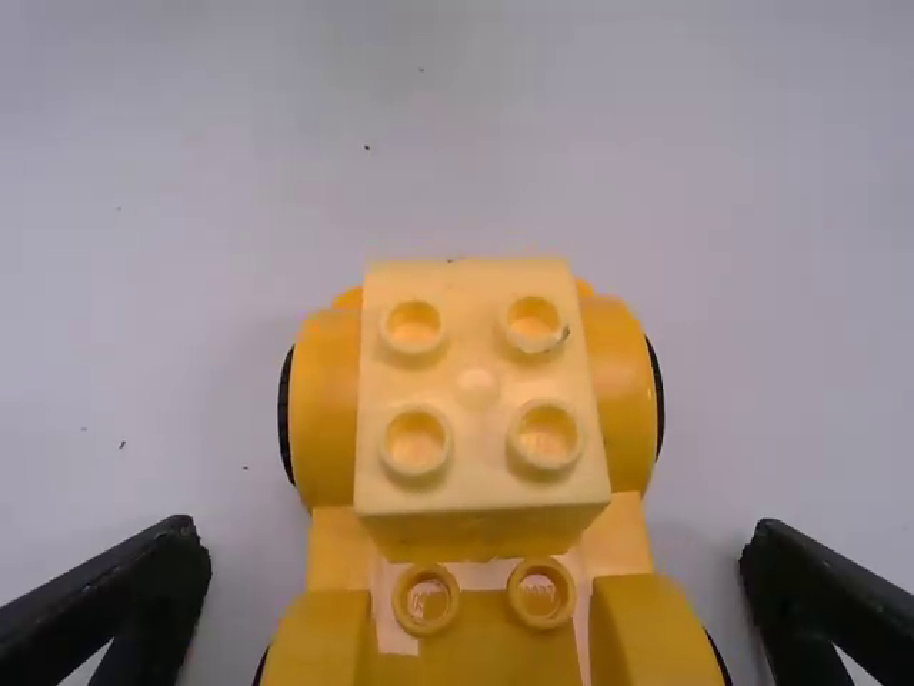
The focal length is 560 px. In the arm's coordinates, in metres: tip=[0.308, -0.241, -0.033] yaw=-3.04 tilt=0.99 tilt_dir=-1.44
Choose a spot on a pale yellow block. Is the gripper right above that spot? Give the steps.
Pale yellow block: at (479, 385)
Where the gripper would land: (472, 550)
Error right in the picture ≈ 0.003 m
Error up in the picture ≈ 0.015 m
Picture right, in the arm's axes = (cos(yaw), sin(yaw)) = (cos(-3.04), sin(-3.04)) = (-0.995, -0.101)
Picture up, in the arm's axes = (-sin(yaw), cos(yaw)) = (0.101, -0.995)
Move = error right * picture right + error up * picture up = 0.003 * (-0.995, -0.101) + 0.015 * (0.101, -0.995) = (-0.001, -0.015) m
Target = tip + move = (0.308, -0.241) + (-0.001, -0.015) = (0.307, -0.256) m
Length of the move = sqrt((-0.001)^2 + (-0.015)^2) = 0.015 m
Lined up (within 0.02 m)? 0.015 < 0.02, so yes
